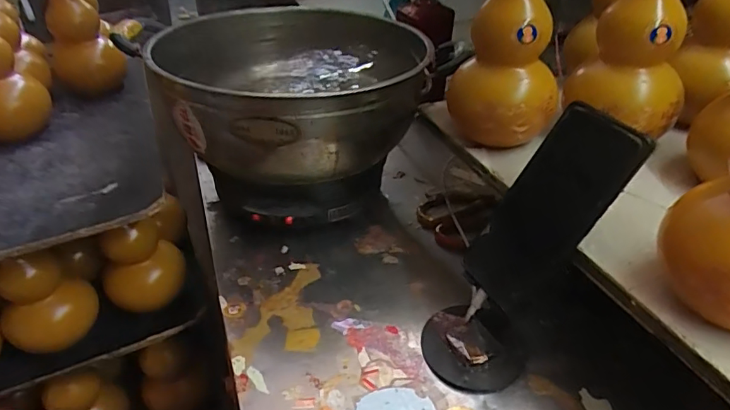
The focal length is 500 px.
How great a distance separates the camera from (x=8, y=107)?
0.636 meters

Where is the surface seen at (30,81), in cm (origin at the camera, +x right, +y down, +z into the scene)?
(-43.1, -16.0, 65.0)

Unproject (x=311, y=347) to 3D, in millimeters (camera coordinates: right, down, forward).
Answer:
(-49, 129, 457)

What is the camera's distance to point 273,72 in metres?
0.604

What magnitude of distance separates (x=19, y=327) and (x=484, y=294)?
0.525 meters

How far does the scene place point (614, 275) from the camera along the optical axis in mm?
353

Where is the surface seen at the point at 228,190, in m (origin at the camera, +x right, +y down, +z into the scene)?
(-0.155, -0.016, 0.572)

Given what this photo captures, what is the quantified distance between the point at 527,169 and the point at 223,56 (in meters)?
0.388

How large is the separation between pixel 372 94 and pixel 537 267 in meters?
0.207

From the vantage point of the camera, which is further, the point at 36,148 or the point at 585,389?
the point at 36,148

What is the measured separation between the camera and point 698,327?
314 mm

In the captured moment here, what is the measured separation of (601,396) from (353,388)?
8.05 inches

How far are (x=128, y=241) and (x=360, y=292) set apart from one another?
296 millimetres

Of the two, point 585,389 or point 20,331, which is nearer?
point 585,389

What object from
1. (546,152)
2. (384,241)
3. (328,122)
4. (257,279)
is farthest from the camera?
(384,241)

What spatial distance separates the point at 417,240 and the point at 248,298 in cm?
20.3

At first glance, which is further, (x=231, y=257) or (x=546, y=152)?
(x=231, y=257)

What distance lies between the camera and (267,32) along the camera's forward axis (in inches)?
26.02

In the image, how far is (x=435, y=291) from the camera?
20.12 inches

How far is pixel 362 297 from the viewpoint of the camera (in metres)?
0.505

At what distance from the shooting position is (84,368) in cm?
62.6

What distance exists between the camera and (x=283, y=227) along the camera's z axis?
578 mm

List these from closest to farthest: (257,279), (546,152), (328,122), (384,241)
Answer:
1. (546,152)
2. (328,122)
3. (257,279)
4. (384,241)
